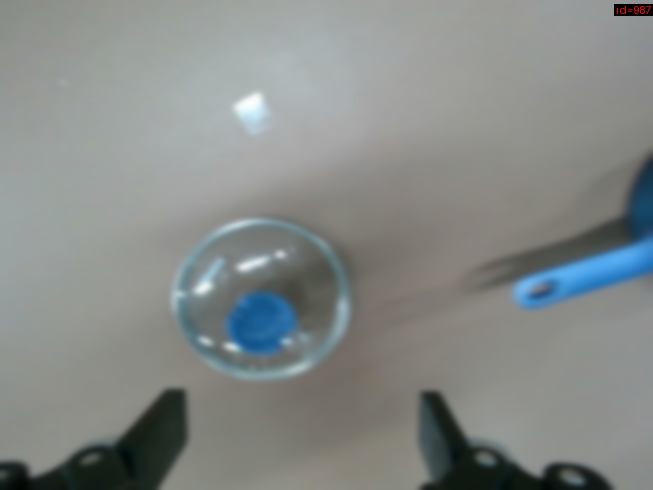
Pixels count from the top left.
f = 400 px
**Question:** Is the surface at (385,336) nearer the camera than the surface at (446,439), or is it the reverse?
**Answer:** surface at (446,439)

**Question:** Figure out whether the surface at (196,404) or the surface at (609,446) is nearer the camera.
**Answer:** surface at (196,404)

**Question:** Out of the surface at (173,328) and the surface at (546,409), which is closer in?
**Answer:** surface at (173,328)

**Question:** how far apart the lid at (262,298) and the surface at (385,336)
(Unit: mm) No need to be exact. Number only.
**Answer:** 145

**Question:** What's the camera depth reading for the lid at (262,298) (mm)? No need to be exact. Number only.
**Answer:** 372

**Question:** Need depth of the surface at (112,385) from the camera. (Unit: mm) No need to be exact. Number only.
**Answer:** 415

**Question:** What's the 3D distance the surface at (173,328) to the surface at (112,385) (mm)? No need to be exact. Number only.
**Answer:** 94

